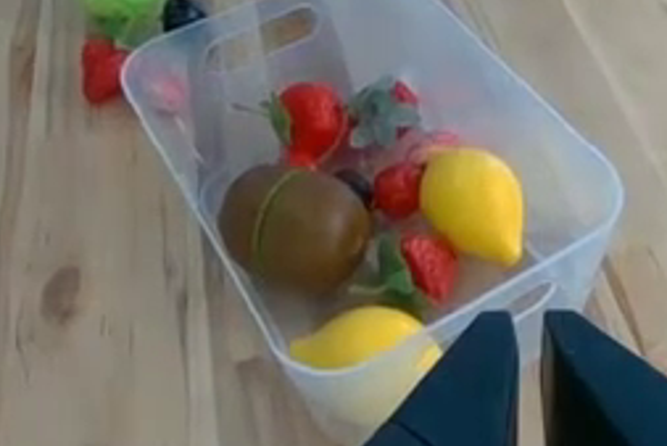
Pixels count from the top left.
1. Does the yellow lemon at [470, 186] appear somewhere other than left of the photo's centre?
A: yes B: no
A: yes
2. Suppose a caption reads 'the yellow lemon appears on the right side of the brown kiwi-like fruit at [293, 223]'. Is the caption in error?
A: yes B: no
B: no
